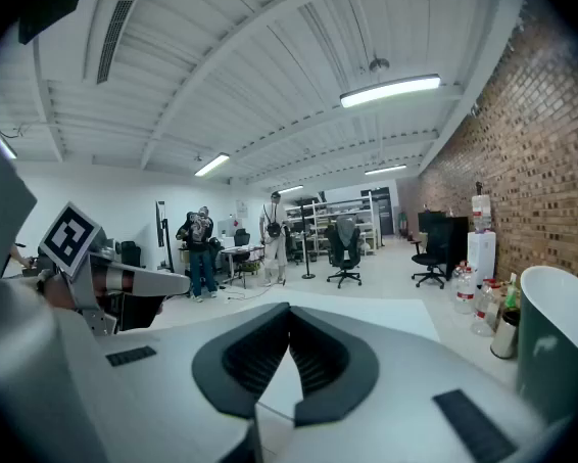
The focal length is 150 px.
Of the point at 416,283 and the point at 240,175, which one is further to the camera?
the point at 240,175

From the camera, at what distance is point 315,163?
3701 mm

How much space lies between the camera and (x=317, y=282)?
280.9cm

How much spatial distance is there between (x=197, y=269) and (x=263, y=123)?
8.889 feet

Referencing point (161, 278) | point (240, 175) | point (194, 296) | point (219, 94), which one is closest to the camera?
point (161, 278)

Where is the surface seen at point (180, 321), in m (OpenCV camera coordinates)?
(-1.455, 1.216, 1.642)

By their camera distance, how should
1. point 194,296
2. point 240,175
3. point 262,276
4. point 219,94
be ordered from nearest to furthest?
point 219,94 < point 194,296 < point 262,276 < point 240,175

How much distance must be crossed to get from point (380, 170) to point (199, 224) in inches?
174.10

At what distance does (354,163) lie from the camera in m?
4.074

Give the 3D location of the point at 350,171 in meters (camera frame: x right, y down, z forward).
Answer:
(1.979, -1.922, 4.523)

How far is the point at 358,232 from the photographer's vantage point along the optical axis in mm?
2367

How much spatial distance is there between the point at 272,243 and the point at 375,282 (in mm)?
2010

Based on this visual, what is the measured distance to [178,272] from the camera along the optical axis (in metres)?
3.056

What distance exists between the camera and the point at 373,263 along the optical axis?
3.468 m

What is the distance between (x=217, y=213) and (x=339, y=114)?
3715mm

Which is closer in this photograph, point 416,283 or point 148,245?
point 416,283

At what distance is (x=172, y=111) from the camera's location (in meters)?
1.357

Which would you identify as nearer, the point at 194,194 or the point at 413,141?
the point at 413,141

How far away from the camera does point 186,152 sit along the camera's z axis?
8.735 feet

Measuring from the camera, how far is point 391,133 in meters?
2.464

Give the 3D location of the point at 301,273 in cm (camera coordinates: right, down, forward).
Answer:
(29.6, 97.4, 349.5)

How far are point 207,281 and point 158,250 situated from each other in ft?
4.948

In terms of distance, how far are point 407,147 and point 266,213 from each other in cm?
374.9
